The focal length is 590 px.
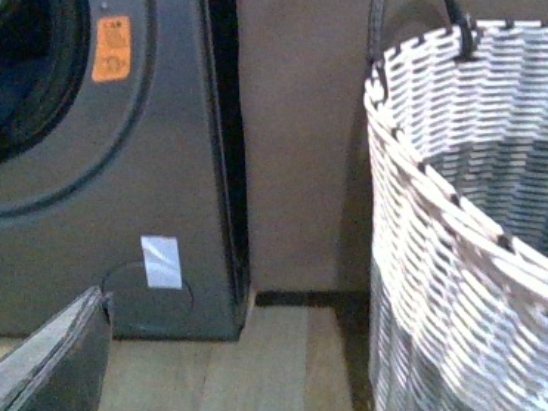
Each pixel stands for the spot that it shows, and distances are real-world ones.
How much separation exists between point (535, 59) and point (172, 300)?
1.505 feet

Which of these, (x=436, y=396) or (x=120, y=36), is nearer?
(x=436, y=396)

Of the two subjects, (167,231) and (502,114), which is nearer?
(502,114)

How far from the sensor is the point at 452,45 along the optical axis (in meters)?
0.486

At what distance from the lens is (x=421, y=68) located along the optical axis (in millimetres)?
494

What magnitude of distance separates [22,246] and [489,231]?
1.828ft

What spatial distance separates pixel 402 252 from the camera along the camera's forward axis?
346 millimetres

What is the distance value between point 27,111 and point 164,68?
0.164 m

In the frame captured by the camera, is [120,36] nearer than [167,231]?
Yes

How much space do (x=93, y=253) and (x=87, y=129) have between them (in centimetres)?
15.2

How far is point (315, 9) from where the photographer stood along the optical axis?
492 millimetres

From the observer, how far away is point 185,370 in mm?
743

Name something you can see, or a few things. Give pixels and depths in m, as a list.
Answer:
- dark loop handle [378, 8]: 0.440 m

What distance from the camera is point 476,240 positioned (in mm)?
261

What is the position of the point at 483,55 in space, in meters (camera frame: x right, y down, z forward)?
(0.182, -0.130, 0.498)

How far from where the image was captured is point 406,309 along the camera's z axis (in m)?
0.362

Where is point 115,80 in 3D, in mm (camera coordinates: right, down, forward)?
(-148, -117, 547)

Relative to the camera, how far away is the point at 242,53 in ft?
1.752
